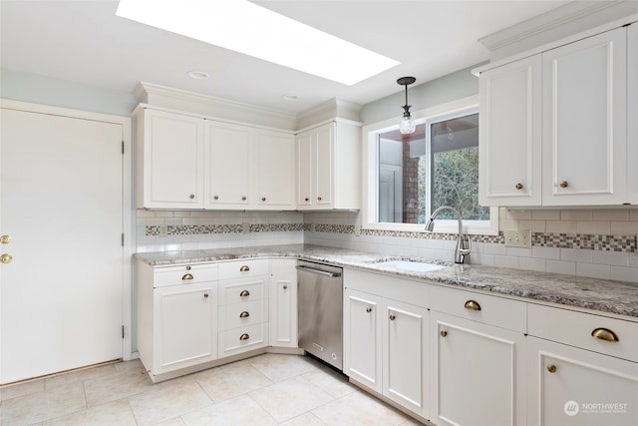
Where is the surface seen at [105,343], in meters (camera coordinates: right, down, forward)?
(-1.80, 1.10, 2.90)

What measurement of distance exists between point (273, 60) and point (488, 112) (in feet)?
4.77

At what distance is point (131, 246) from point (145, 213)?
307 mm

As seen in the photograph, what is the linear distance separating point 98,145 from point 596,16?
342 centimetres

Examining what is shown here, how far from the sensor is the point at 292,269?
309cm

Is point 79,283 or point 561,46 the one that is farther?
point 79,283

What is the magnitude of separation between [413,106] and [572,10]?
1.27 metres

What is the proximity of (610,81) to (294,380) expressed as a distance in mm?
2615

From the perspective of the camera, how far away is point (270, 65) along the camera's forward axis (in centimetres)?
246

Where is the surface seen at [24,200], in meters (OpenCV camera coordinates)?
(-2.21, -0.10, 2.59)

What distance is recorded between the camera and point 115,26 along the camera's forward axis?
1.96 m

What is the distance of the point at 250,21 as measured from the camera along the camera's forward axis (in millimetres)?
2135

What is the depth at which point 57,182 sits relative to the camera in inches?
106

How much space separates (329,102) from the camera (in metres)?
3.26

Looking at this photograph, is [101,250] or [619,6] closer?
[619,6]

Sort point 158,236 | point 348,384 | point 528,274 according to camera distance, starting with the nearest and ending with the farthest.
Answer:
point 528,274 → point 348,384 → point 158,236

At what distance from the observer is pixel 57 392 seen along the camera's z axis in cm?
244

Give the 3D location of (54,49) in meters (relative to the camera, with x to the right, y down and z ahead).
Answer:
(-1.71, -1.06, 2.23)

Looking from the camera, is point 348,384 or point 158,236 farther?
point 158,236

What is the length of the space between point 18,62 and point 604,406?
3.85m

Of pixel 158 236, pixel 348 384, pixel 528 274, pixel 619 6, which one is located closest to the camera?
pixel 619 6

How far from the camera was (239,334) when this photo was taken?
9.57ft

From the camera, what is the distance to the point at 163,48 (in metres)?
2.20
